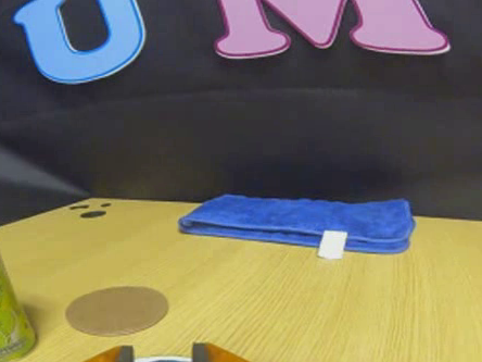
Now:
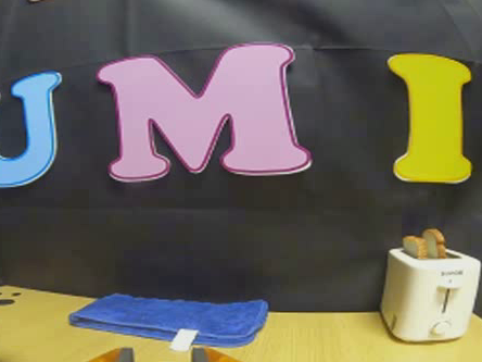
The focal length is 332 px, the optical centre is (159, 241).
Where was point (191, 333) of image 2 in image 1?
[340, 235]
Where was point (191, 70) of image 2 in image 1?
out of view
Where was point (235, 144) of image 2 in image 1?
[362, 21]
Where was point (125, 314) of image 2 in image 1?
[249, 216]
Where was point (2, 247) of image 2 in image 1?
[87, 154]
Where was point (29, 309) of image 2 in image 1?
[123, 220]
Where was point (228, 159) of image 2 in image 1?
[358, 35]
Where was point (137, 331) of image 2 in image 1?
[268, 235]
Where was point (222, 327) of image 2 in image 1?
[372, 229]
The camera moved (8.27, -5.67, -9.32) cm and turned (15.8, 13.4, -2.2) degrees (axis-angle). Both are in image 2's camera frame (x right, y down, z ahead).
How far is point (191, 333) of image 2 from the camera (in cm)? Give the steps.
In image 1: (340, 235)
Lens distortion: too large to triangulate
Depth ≈ 50.0 cm
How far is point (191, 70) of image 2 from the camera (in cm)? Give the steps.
In image 1: out of view, so can't triangulate
Depth ≈ 46.7 cm
